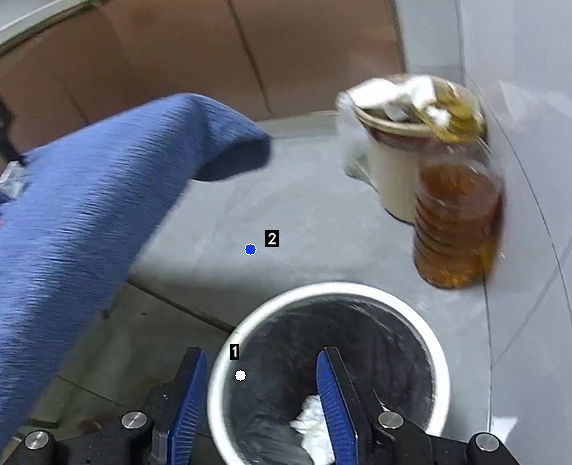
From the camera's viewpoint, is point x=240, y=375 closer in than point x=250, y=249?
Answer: yes
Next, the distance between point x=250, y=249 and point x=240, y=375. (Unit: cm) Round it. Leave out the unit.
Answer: 50
